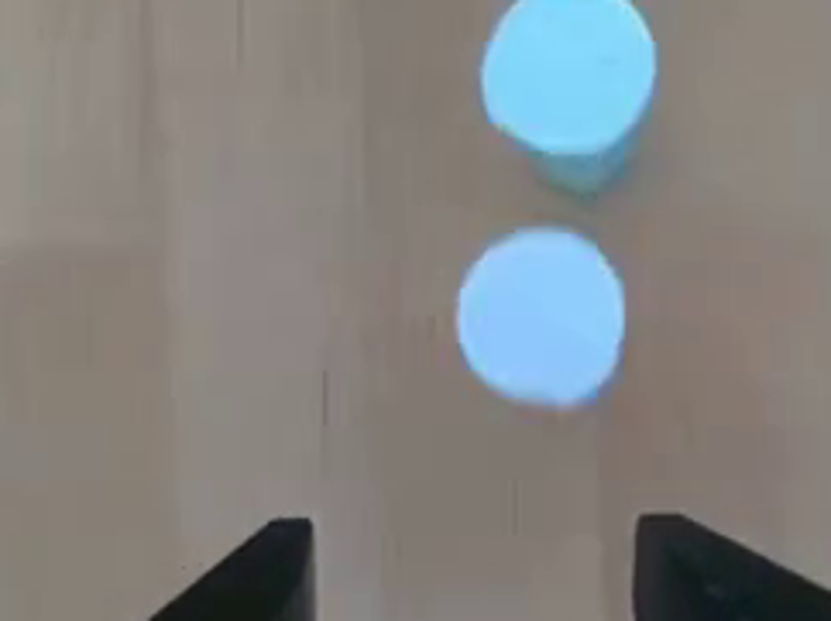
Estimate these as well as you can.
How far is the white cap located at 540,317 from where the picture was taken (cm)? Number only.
16.8

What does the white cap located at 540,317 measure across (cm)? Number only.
2.5

